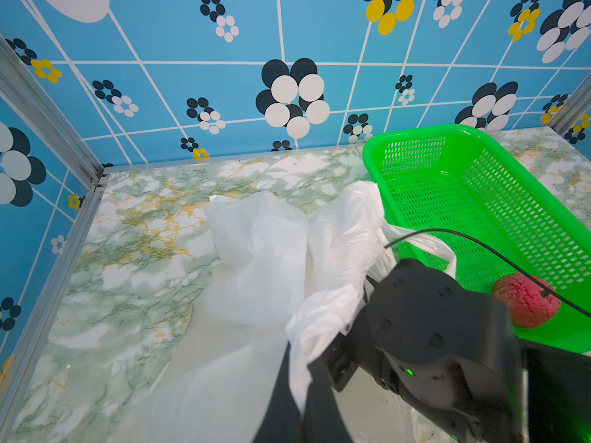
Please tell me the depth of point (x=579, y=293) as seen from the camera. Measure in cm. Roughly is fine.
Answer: 35 cm
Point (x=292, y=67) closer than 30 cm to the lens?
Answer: nope
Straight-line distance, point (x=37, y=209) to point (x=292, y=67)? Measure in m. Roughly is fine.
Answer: 0.53 m
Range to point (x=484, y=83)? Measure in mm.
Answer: 546 mm
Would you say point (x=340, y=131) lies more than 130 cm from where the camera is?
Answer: nope
